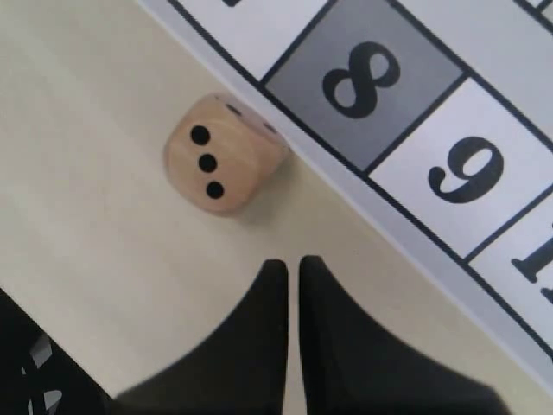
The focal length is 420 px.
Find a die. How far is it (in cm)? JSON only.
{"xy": [225, 155], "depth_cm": 12.1}
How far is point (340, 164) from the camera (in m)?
0.15
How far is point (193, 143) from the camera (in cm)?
12.2
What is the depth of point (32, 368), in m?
0.28
